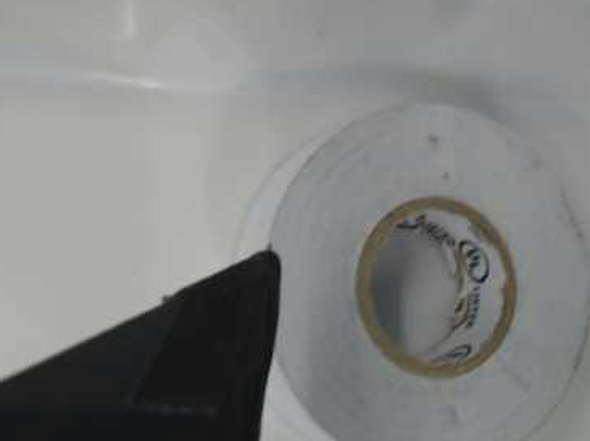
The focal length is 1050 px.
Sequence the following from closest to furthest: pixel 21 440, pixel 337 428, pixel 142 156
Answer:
pixel 21 440 < pixel 337 428 < pixel 142 156

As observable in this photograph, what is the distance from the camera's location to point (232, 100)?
0.229m

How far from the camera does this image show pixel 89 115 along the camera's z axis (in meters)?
0.218

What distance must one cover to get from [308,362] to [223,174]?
0.166 ft

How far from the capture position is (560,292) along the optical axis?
0.707ft

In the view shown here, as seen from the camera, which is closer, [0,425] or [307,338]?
[0,425]

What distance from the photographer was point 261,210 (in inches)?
9.02

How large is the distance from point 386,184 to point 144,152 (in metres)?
0.052

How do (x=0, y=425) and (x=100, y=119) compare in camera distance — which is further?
(x=100, y=119)

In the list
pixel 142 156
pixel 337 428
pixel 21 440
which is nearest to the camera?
pixel 21 440

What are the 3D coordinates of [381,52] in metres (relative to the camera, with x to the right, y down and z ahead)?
(0.019, -0.037, 0.231)

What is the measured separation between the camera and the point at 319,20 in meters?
0.217

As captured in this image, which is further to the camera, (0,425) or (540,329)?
(540,329)

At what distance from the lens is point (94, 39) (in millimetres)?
212

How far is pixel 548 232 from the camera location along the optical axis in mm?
216

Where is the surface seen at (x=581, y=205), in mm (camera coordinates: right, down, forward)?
(69, -4, 255)

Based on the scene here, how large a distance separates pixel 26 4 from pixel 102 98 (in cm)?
2.8

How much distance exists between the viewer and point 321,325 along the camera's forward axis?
199mm

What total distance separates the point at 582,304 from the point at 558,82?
6.1 centimetres

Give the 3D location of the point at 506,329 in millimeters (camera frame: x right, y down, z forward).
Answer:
(43, 22, 213)

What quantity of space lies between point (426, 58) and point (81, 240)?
87mm

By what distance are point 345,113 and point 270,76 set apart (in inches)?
0.82

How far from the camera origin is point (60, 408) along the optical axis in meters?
0.088
